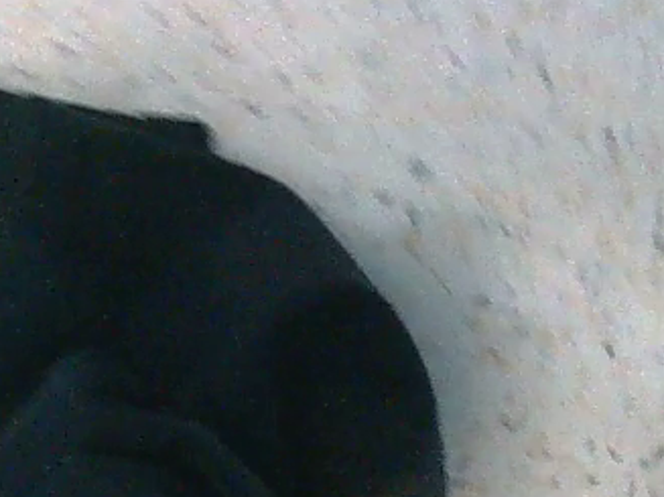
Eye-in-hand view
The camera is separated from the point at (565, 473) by 16.4 centimetres.
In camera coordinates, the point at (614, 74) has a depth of 16.6 centimetres.
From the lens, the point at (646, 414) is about 16.3 centimetres away.
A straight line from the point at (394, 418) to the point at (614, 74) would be 7.9 centimetres long.
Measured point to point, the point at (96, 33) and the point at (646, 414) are 14.0 centimetres apart.
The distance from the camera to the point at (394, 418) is 16.0 centimetres.
